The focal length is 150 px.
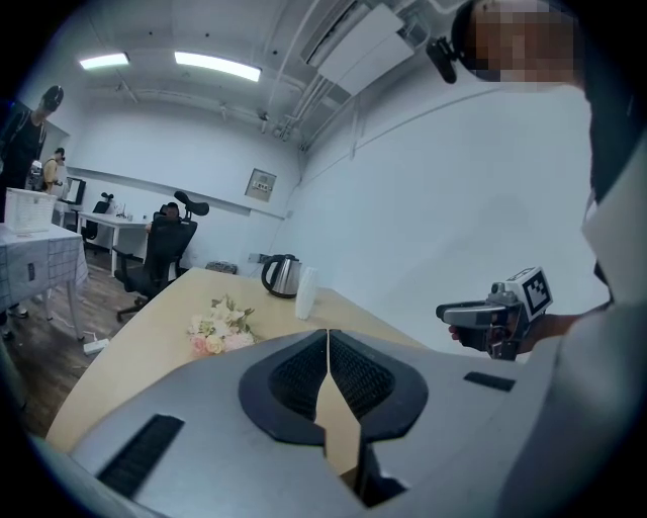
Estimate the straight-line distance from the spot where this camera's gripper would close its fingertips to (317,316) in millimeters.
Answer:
580

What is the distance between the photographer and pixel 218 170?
7.010ft

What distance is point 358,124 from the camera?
1.439 metres

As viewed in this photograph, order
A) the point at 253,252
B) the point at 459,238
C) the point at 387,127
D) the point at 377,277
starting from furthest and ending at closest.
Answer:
the point at 253,252 > the point at 387,127 > the point at 377,277 > the point at 459,238

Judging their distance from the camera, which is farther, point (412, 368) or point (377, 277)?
point (377, 277)

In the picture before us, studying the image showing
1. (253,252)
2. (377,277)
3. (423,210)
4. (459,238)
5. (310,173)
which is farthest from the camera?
(253,252)

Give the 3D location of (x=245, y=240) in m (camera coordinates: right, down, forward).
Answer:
(-1.485, -0.325, 2.598)

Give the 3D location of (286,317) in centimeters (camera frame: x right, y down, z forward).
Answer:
(-15.4, 23.0, 56.3)

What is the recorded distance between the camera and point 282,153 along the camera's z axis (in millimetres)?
2599

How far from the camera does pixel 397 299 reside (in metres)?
0.733

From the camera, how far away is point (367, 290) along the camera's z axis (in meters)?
0.921

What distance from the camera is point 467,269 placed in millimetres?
483

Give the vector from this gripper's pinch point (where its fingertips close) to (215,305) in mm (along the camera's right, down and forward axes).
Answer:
(-274, 60, 203)

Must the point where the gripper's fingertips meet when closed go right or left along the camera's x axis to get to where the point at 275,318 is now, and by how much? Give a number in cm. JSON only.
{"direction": "left", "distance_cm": 19.6}

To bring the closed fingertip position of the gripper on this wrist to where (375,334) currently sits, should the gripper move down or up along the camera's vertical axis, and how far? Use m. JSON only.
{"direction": "down", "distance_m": 0.266}

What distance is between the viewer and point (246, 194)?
96.98 inches

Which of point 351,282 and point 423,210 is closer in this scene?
point 423,210

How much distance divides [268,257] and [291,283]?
2273mm

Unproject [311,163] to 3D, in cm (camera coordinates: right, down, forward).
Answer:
(-25.8, -168.6, 246.4)

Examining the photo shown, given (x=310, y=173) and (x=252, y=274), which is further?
(x=252, y=274)

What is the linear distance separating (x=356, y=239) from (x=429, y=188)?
587 mm

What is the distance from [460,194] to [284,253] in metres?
2.421

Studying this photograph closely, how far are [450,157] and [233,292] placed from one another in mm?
1276

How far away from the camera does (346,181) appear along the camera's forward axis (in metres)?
1.397

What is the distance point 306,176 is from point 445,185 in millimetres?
2408

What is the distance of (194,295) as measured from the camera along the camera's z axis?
472 millimetres

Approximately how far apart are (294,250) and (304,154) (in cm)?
212.6
